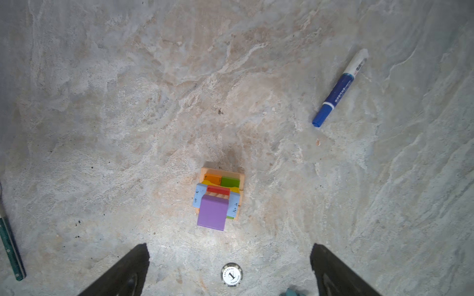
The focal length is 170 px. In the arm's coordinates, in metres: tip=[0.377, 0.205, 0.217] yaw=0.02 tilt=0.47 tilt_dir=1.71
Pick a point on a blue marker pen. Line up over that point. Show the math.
Blue marker pen: at (338, 88)
Going straight down, the gripper lands at: (231, 199)
Error right in the image ≈ 0.169 m
Error up in the image ≈ 0.157 m
Image right, in the arm's axes = (cos(yaw), sin(yaw)) = (cos(0.02), sin(0.02)) = (1.000, 0.020)
Image up, in the arm's axes = (-sin(yaw), cos(yaw)) = (-0.020, 1.000)
Move = error right * image right + error up * image up = 0.169 * (1.000, 0.020) + 0.157 * (-0.020, 1.000) = (0.166, 0.160) m
Target = tip + move = (0.377, 0.205) + (0.166, 0.160) = (0.543, 0.365) m
Distance to move = sqrt(0.166^2 + 0.160^2) = 0.231 m
Lined up before moving (within 0.02 m)? 0.231 >= 0.02, so no
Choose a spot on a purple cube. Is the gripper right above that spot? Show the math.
Purple cube: at (213, 215)
Going straight down, the gripper lands at: (231, 199)
Error right in the image ≈ -0.019 m
Error up in the image ≈ -0.007 m
Image right, in the arm's axes = (cos(yaw), sin(yaw)) = (cos(0.02), sin(0.02)) = (1.000, 0.020)
Image up, in the arm's axes = (-sin(yaw), cos(yaw)) = (-0.020, 1.000)
Move = error right * image right + error up * image up = -0.019 * (1.000, 0.020) + (-0.007) * (-0.020, 1.000) = (-0.019, -0.007) m
Target = tip + move = (0.377, 0.205) + (-0.019, -0.007) = (0.358, 0.198) m
Distance to move = sqrt((-0.019)^2 + (-0.007)^2) = 0.02025 m
Lined up (within 0.02 m)? 0.02025 >= 0.02, so no
